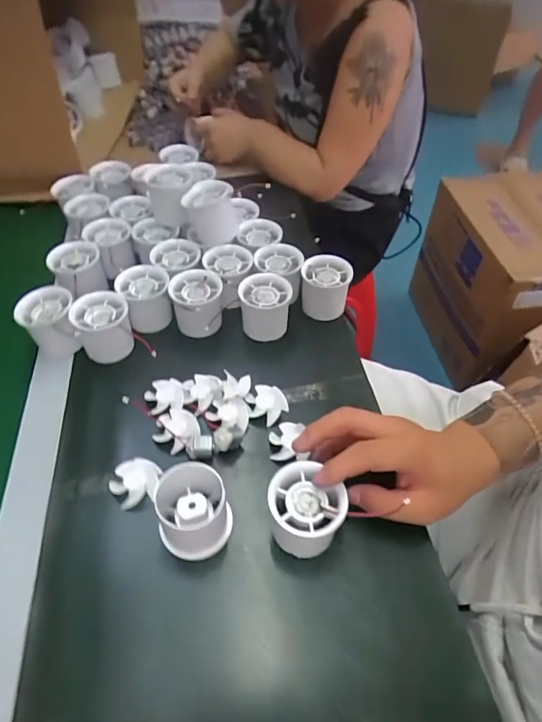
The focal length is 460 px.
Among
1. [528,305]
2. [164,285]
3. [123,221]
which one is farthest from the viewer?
[528,305]

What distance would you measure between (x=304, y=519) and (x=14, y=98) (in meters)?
0.614

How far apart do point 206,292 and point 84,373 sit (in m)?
0.153

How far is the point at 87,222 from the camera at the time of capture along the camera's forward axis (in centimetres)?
56.4

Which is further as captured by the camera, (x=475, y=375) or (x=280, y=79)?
(x=475, y=375)

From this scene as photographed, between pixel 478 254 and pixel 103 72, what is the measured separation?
1017 mm

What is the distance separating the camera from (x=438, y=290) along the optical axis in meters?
1.380

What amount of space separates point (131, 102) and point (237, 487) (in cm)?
83.9

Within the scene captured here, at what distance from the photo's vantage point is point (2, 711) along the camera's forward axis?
30.0cm

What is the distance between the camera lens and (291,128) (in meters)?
0.848

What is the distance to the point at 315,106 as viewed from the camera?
74.9cm

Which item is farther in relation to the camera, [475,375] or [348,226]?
[475,375]

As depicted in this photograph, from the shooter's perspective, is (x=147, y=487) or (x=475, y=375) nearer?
(x=147, y=487)

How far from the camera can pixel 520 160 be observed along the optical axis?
219.9cm

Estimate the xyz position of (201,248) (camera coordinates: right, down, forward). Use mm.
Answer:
(-81, -131, 535)

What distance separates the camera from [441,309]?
4.556 ft

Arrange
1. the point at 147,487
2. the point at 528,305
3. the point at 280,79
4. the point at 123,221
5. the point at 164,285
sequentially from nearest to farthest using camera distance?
the point at 147,487, the point at 164,285, the point at 123,221, the point at 280,79, the point at 528,305

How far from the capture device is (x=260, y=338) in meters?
0.509

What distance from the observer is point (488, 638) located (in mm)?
394

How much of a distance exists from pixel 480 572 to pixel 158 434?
32.6 cm

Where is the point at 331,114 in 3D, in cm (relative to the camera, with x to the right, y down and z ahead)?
(8.9, -36.3, 67.7)

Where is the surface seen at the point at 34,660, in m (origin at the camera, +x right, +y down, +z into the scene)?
(-0.161, 0.205, 0.313)

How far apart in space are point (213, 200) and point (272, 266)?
9.7 cm
